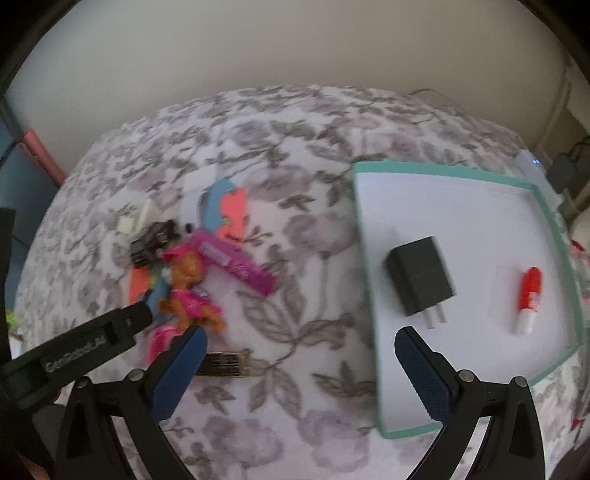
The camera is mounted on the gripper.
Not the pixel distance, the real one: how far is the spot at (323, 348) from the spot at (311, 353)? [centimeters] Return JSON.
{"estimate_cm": 1.0}

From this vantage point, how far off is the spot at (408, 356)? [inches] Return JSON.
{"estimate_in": 3.5}

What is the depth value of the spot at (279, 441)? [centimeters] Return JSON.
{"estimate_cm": 13.4}

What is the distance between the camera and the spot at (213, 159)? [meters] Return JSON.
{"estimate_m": 0.274}

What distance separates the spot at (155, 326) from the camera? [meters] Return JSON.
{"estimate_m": 0.183}

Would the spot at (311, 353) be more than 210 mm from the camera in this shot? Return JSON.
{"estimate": false}

